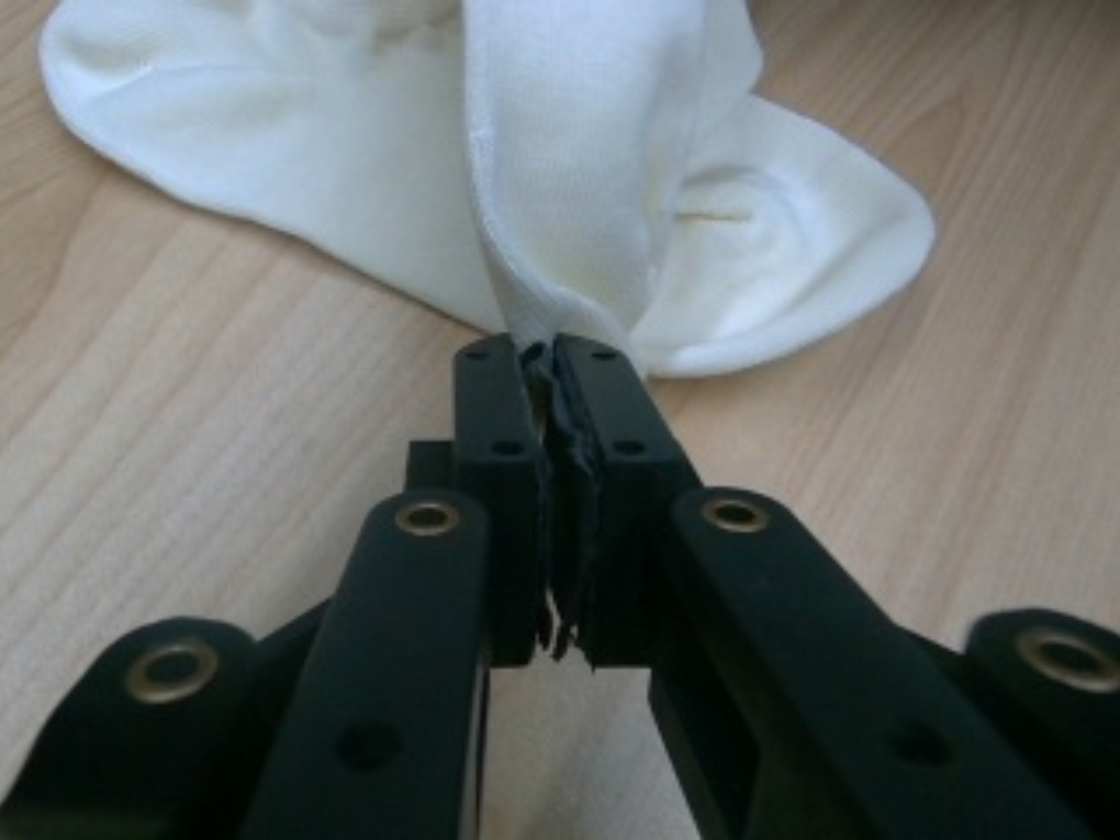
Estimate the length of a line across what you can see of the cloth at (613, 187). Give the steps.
Actual span ~ 15.0 cm
Endpoints: (162, 187), (908, 187)
Span in pixels = 908 - 162 = 746 px
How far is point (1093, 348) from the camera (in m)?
0.15
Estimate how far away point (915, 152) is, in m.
0.17
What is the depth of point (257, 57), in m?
0.17
